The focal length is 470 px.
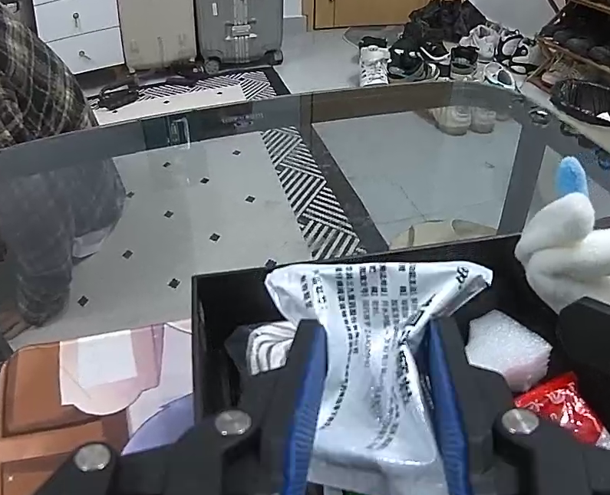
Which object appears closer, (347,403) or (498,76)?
(347,403)

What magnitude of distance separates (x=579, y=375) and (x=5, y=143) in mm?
726

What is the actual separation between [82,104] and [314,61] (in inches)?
48.69

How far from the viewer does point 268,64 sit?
1.82 meters

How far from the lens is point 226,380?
0.17 metres

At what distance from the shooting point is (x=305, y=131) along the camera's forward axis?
44.4 centimetres

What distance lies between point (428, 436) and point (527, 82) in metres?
1.94

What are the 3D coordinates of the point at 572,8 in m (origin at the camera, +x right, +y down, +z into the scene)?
(1.046, -0.955, 1.482)

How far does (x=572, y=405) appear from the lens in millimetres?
169

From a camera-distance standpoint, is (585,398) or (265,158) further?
(265,158)

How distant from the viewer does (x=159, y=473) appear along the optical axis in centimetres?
7.6

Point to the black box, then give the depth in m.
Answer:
(213,308), 0.175 m

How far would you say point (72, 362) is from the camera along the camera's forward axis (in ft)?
0.75

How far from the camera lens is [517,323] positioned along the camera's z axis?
0.661 feet

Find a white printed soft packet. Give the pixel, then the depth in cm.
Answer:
(374, 354), 12.2 cm

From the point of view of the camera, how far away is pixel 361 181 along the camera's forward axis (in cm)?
38.3

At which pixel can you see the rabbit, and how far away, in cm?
(589, 247), 11.5 cm

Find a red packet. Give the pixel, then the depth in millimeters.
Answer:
(566,408), 169 millimeters

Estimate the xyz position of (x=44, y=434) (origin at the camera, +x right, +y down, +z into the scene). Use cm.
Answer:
(-13.1, 9.2, 19.4)

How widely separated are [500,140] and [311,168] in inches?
7.63

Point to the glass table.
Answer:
(198, 193)
